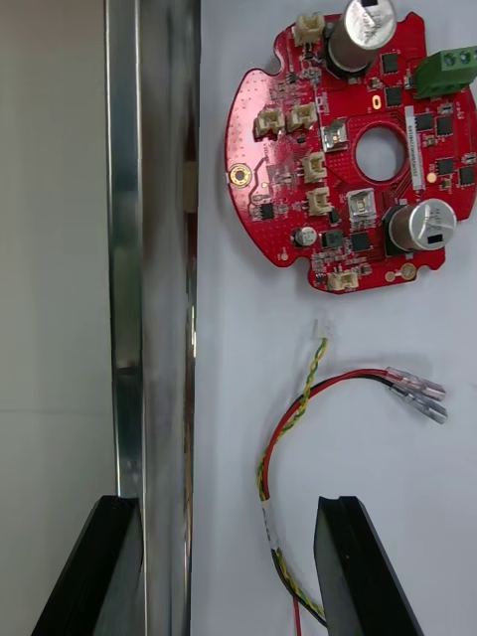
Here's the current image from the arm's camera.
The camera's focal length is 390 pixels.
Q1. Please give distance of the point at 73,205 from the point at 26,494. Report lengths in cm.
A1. 13.0

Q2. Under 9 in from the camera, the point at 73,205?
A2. Yes

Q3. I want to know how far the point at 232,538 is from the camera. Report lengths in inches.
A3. 6.8

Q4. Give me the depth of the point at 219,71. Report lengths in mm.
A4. 135

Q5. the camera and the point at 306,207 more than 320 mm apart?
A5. No

